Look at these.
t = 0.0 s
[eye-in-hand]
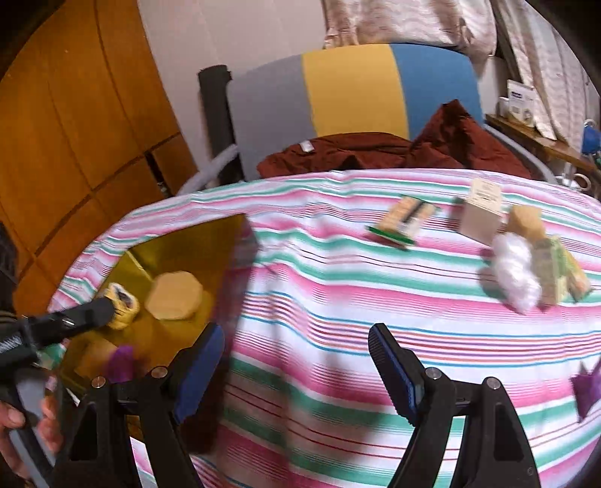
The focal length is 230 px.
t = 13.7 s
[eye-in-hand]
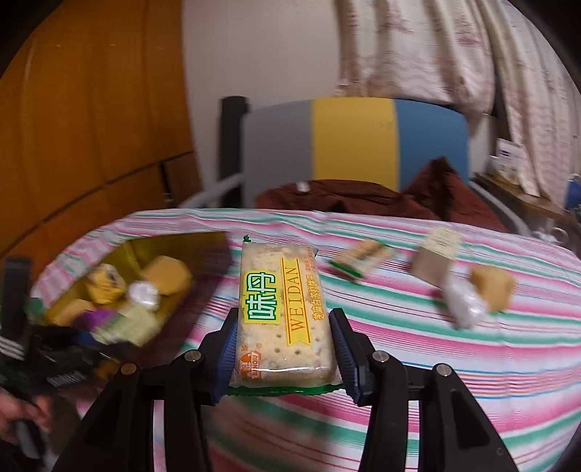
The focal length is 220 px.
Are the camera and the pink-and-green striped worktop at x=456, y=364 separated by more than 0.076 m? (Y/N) Y
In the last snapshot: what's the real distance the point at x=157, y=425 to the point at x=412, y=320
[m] 0.280
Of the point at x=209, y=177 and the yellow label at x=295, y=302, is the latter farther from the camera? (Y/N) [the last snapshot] N
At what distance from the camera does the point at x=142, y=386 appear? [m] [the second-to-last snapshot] 0.062
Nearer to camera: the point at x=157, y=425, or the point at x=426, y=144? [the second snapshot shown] point at x=157, y=425
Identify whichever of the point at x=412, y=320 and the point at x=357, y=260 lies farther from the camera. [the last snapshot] point at x=357, y=260
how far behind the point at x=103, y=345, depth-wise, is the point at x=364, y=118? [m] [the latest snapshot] 0.649
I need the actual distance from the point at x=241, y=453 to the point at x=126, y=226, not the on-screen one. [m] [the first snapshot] 0.732
